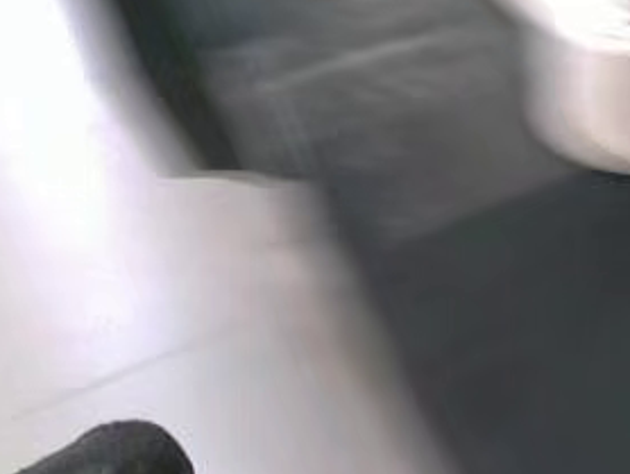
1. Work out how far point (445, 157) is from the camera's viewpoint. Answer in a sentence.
Looking through the camera, point (445, 157) is about 24.8 cm away.
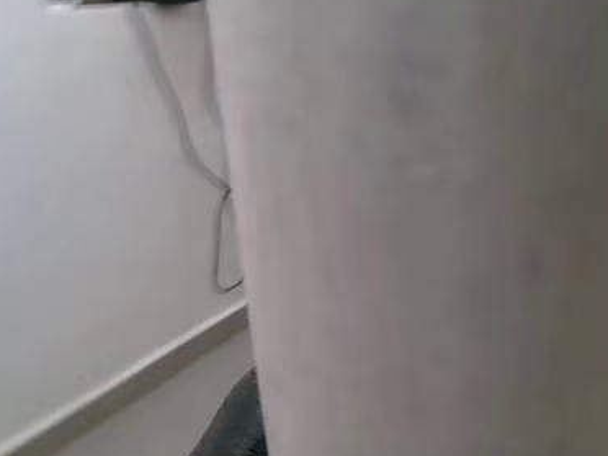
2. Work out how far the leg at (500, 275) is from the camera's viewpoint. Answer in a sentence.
Looking through the camera, the leg at (500, 275) is about 4.7 cm away.
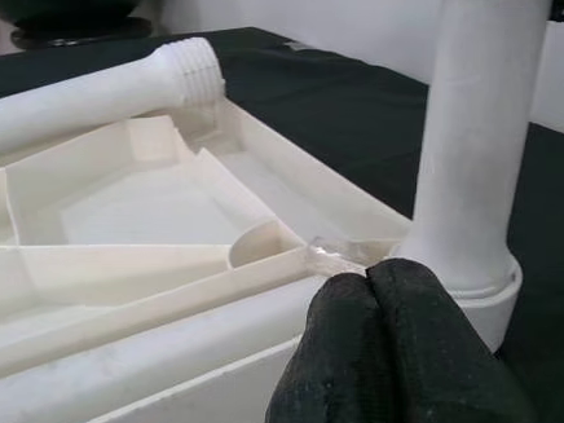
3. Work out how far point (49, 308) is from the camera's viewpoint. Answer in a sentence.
Looking through the camera, point (49, 308) is about 26.0 cm away.
